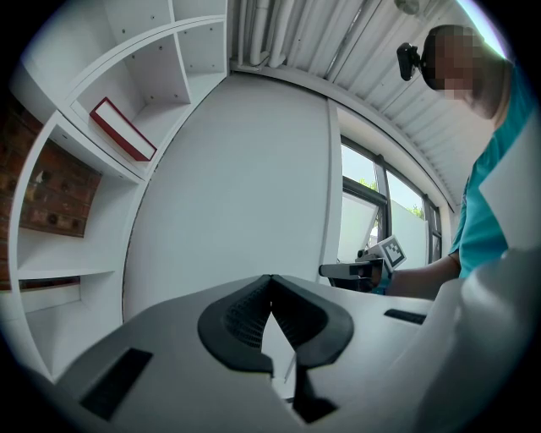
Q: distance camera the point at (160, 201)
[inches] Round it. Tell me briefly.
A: Somewhere near 22 inches.
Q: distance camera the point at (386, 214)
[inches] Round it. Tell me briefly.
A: Somewhere near 45 inches.
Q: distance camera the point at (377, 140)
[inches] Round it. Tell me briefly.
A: Somewhere near 46 inches.
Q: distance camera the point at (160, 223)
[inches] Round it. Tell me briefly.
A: Somewhere near 22 inches.
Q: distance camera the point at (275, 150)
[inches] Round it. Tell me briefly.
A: Somewhere near 29 inches.
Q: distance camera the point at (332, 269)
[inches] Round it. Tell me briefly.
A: Somewhere near 9 inches.
